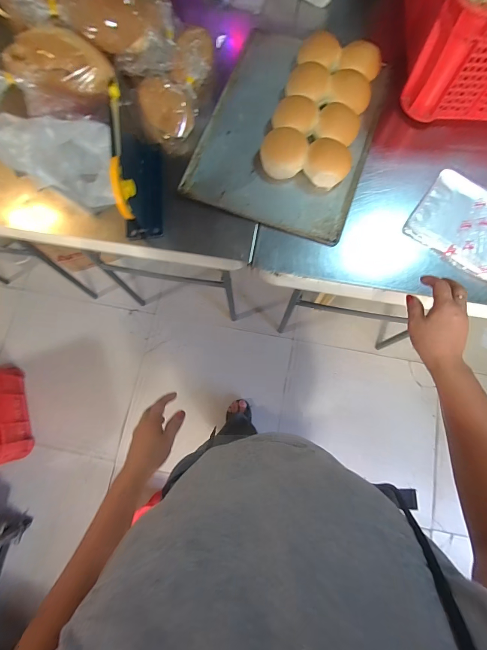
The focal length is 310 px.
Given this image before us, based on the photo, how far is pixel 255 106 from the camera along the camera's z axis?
25.10 inches

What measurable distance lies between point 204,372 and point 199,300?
0.291m

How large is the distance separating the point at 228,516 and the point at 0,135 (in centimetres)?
77.5

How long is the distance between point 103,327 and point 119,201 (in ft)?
3.090

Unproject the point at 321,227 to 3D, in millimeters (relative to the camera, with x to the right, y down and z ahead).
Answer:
(147, -183, 575)

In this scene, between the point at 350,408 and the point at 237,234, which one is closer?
the point at 237,234

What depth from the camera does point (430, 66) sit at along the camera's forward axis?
1.826 ft

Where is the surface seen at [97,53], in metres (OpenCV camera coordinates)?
(-0.274, -0.507, 0.572)

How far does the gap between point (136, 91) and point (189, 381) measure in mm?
920

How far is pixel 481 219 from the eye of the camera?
0.561 metres

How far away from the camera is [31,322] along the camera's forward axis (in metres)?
1.270

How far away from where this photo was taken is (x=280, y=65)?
647 millimetres

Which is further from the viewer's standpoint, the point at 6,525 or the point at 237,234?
the point at 6,525

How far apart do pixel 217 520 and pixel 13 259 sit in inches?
55.88

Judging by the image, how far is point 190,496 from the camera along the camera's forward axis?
26.4 centimetres

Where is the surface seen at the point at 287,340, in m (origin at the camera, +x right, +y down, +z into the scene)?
(0.174, 0.063, 1.222)

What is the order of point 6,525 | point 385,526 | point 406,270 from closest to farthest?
1. point 385,526
2. point 406,270
3. point 6,525

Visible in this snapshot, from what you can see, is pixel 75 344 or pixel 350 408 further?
pixel 75 344

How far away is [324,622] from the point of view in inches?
6.23

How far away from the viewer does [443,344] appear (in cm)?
38.6

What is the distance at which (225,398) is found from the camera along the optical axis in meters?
1.210

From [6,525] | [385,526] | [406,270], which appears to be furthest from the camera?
[6,525]

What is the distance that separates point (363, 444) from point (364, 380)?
0.230m
